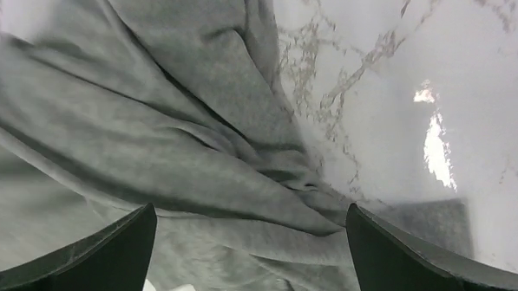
The bunched grey cloth at pixel (196, 150) has a depth from the camera of 193 millimetres.
To line the gripper up with the bunched grey cloth at pixel (196, 150), it needs to move 31 millimetres left.
